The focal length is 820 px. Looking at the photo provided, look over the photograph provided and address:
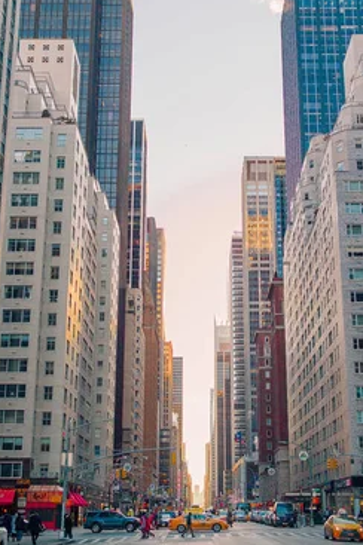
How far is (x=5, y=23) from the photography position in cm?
7263

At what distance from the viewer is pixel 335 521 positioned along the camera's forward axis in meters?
49.6

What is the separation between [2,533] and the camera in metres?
29.8

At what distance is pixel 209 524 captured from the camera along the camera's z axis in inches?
2707

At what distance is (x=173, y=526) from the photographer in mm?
70307
